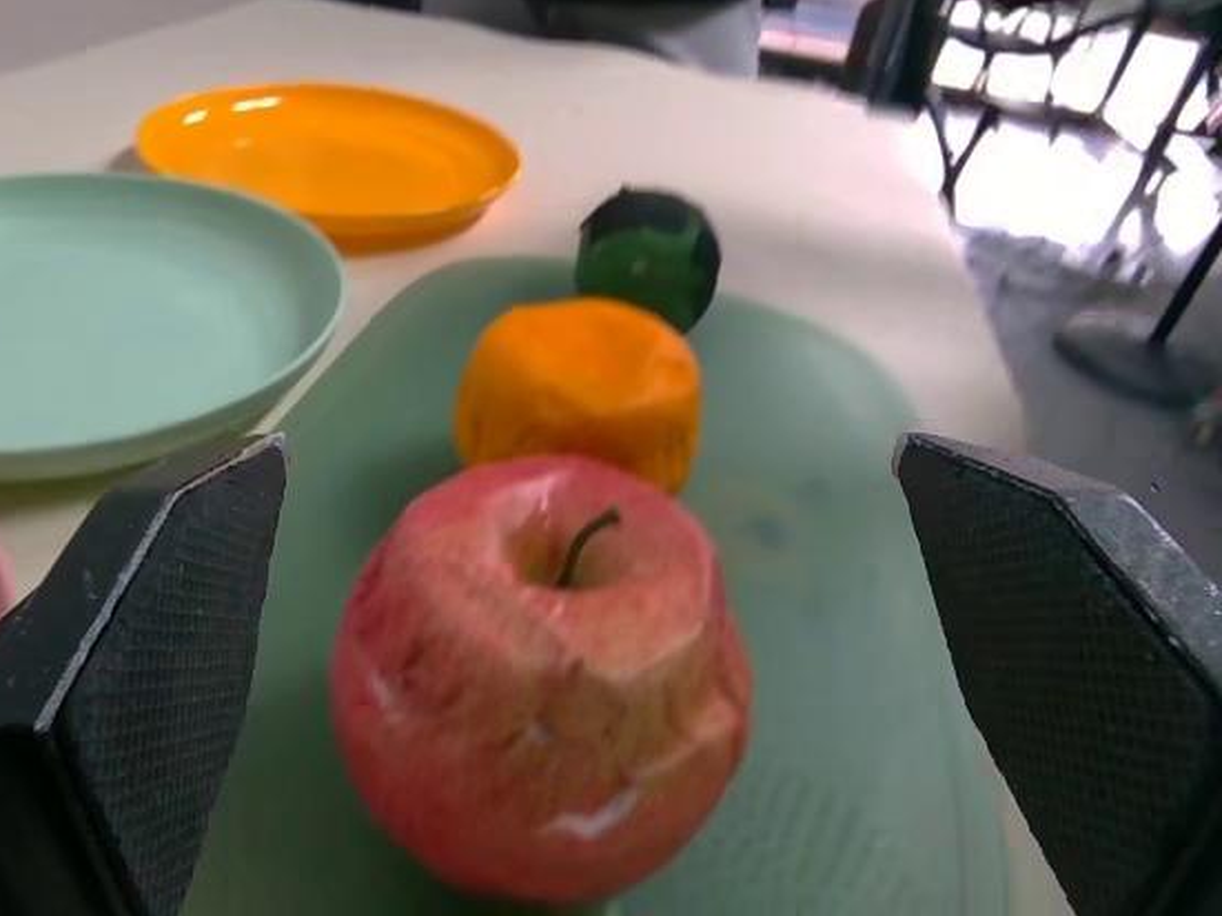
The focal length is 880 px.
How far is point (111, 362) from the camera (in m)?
0.296
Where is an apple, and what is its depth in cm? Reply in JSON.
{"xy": [540, 673], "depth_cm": 12.8}
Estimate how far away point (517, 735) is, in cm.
12.7
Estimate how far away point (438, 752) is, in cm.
13.0
